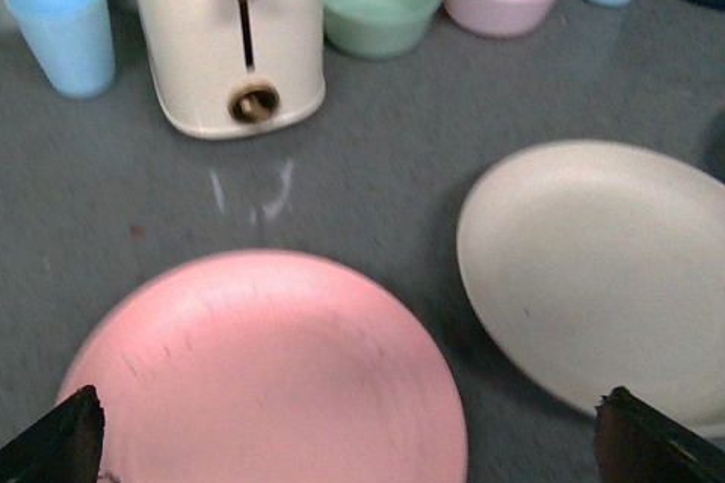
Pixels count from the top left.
### Which horizontal and vertical shift centers the end effector on the pink plate @ (269, 441), in m?
left: 0.02 m / down: 0.18 m

### Give the horizontal offset in the image from the fingertips to the cream-beige plate @ (624, 276). Answer in m.
right: 0.22 m

### How far in front of the tool tip does the pink plate @ (269, 441) sit along the gripper's axis, ignoring sideways offset, in m?
0.18 m

